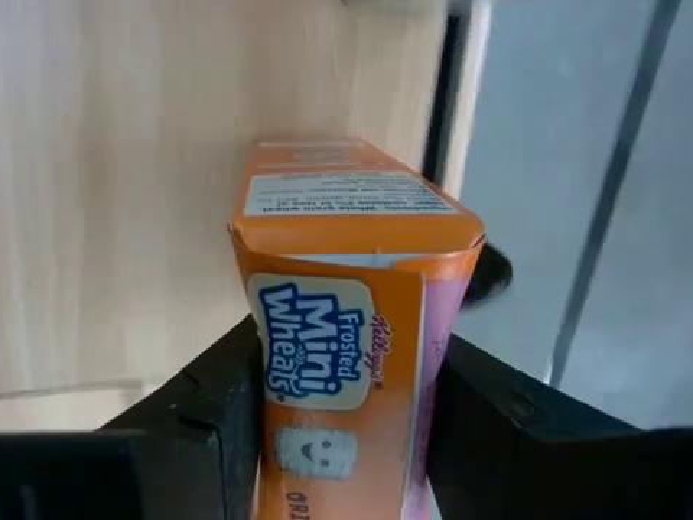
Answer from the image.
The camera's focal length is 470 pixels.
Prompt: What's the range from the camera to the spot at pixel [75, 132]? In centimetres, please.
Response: 15.8 centimetres

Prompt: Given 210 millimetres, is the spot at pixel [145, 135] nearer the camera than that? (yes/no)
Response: yes

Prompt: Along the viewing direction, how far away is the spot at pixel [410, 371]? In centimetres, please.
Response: 7.9 centimetres

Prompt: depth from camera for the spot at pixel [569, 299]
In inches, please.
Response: 64.5 inches

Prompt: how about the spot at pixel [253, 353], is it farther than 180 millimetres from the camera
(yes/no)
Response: no

